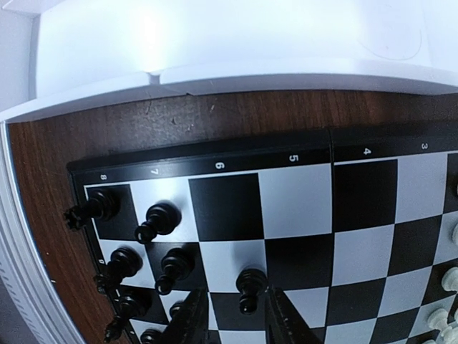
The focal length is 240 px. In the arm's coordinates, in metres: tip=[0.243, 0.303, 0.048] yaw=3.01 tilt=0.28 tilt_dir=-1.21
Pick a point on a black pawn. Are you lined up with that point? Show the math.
Black pawn: at (252, 279)
Spot straight below the gripper: (241, 278)
Error right in the image ~ 0.005 m
Error up in the image ~ -0.001 m
Image right, in the arm's axes = (cos(yaw), sin(yaw)) = (cos(3.01), sin(3.01)) = (-0.991, 0.131)
Image up, in the arm's axes = (-sin(yaw), cos(yaw)) = (-0.131, -0.991)
Move = error right * image right + error up * image up = 0.005 * (-0.991, 0.131) + (-0.001) * (-0.131, -0.991) = (-0.005, 0.002) m
New position = tip + move = (0.243, 0.303) + (-0.005, 0.002) = (0.238, 0.305) m
Distance to move = sqrt((-0.005)**2 + 0.002**2) = 0.005 m
Lined up (within 0.02 m)? 0.005 < 0.02, so yes
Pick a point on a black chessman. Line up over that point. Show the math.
Black chessman: at (162, 215)
Spot straight below the gripper: (241, 278)
Error right in the image ~ -0.035 m
Error up in the image ~ 0.031 m
Image right, in the arm's axes = (cos(yaw), sin(yaw)) = (cos(3.01), sin(3.01)) = (-0.991, 0.131)
Image up, in the arm's axes = (-sin(yaw), cos(yaw)) = (-0.131, -0.991)
Move = error right * image right + error up * image up = -0.035 * (-0.991, 0.131) + 0.031 * (-0.131, -0.991) = (0.031, -0.035) m
New position = tip + move = (0.243, 0.303) + (0.031, -0.035) = (0.274, 0.268) m
Distance to move = sqrt(0.031**2 + (-0.035)**2) = 0.047 m
Lined up already (within 0.02 m)? 0.047 >= 0.02, so no
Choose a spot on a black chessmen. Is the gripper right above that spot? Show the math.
Black chessmen: at (102, 204)
Spot straight below the gripper: (241, 278)
Error right in the image ~ -0.069 m
Error up in the image ~ 0.034 m
Image right, in the arm's axes = (cos(yaw), sin(yaw)) = (cos(3.01), sin(3.01)) = (-0.991, 0.131)
Image up, in the arm's axes = (-sin(yaw), cos(yaw)) = (-0.131, -0.991)
Move = error right * image right + error up * image up = -0.069 * (-0.991, 0.131) + 0.034 * (-0.131, -0.991) = (0.064, -0.043) m
New position = tip + move = (0.243, 0.303) + (0.064, -0.043) = (0.307, 0.260) m
Distance to move = sqrt(0.064**2 + (-0.043)**2) = 0.077 m
Lined up (within 0.02 m)? 0.077 >= 0.02, so no
